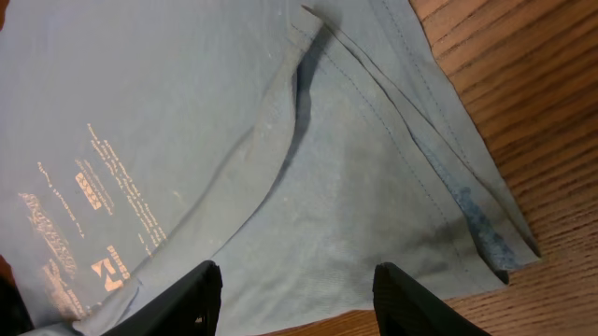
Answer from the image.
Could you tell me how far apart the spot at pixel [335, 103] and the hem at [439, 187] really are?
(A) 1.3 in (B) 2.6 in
B

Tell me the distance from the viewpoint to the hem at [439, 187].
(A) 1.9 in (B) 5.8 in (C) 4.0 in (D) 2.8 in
B

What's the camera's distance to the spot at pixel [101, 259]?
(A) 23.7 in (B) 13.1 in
B

